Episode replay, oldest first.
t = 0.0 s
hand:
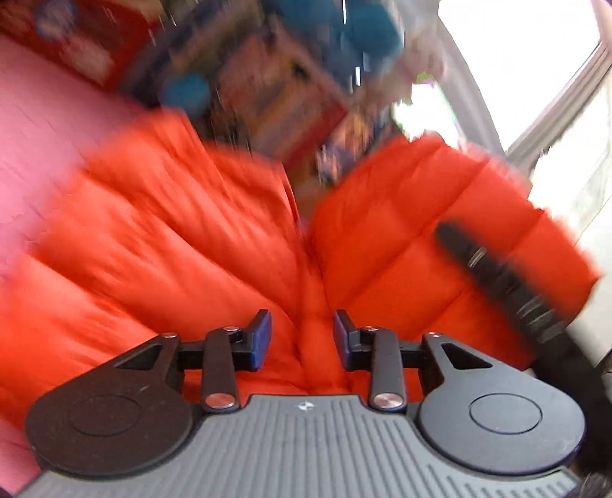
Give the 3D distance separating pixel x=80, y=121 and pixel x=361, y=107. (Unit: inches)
Estimated: 20 inches.

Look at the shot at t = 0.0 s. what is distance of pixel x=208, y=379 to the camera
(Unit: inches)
Estimated at 3 inches.

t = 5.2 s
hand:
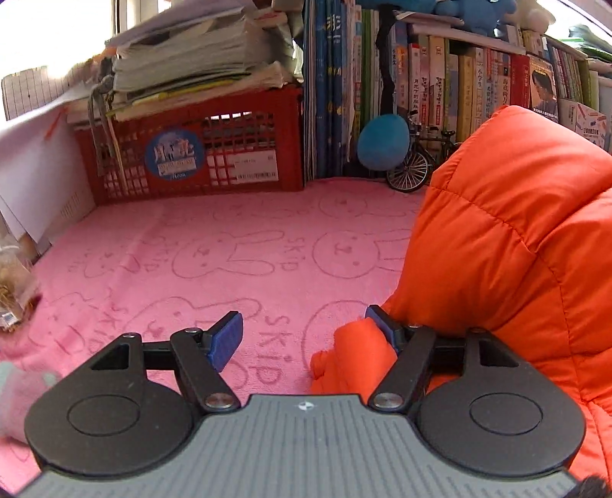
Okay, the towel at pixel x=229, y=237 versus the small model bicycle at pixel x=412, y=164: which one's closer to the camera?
I'd say the towel.

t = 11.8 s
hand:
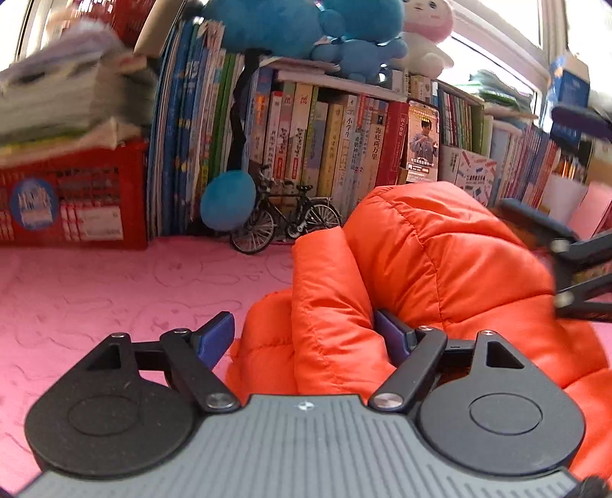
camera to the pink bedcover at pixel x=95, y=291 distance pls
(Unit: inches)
Looks like 9 inches.

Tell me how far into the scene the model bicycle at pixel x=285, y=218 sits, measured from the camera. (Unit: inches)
It's 15 inches away.

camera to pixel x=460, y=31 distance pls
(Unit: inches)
Somewhere near 18 inches.

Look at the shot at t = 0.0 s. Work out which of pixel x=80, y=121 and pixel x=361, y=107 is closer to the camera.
Pixel x=80, y=121 is closer to the camera.

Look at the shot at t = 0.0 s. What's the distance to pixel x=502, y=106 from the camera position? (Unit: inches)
Around 28 inches.

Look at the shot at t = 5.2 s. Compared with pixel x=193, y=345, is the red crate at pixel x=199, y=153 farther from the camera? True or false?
true

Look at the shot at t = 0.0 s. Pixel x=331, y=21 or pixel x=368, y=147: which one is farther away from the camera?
Pixel x=368, y=147 is further.

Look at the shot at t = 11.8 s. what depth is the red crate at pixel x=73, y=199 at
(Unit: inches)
11 inches or so.

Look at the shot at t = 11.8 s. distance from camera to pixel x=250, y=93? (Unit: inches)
Roughly 13 inches from the viewpoint.

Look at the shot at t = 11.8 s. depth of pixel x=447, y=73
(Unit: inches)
19 inches or so.

